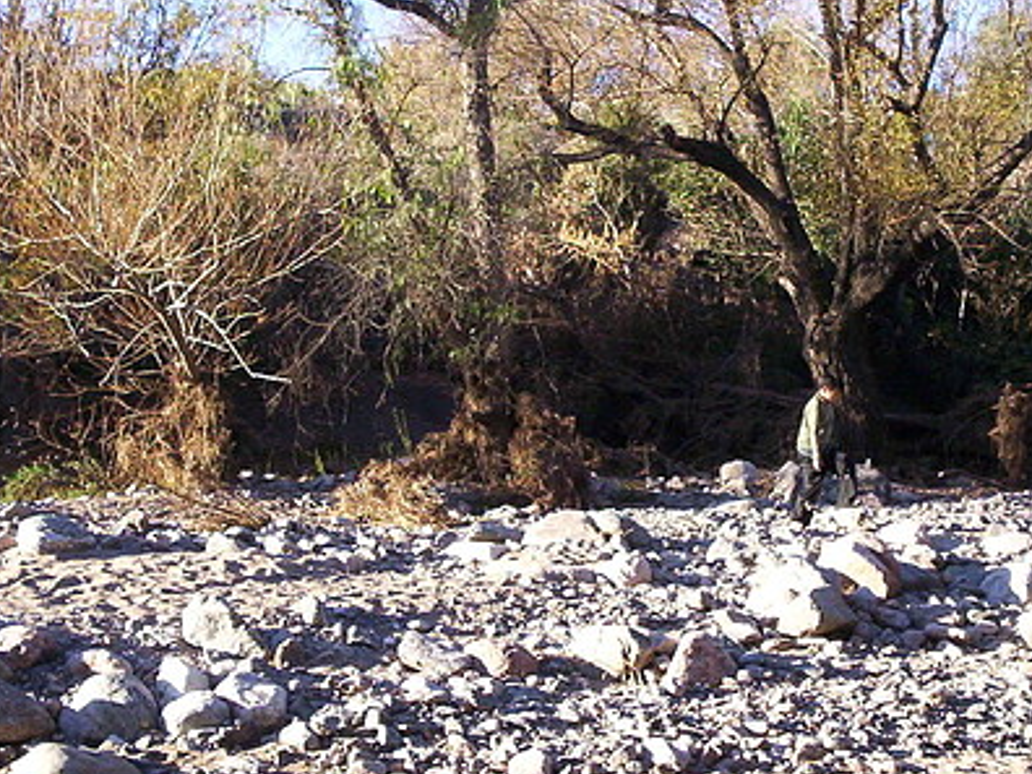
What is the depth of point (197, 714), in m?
7.965
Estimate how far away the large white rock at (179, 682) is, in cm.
845.3
